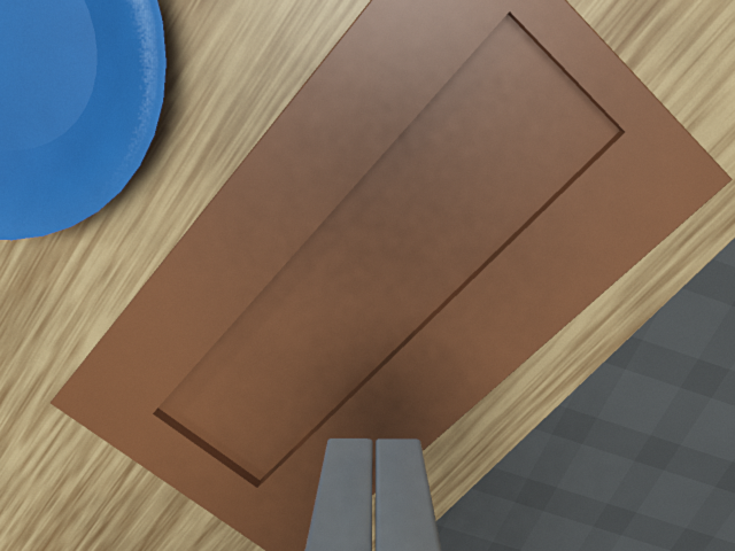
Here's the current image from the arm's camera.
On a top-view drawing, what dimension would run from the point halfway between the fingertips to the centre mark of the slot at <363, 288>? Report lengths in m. Around 0.020 m.
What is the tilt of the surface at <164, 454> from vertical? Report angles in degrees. Around 90°.
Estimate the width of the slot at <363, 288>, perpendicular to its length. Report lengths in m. Around 0.050 m.
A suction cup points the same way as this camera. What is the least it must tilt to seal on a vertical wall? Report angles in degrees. Around 70°.
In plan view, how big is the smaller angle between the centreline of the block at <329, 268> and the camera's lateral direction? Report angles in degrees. Around 48°.
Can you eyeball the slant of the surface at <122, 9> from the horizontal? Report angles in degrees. Around 31°.
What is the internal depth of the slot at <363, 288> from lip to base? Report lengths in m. Around 0.005 m.
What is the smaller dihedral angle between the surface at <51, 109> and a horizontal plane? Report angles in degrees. Around 0°.
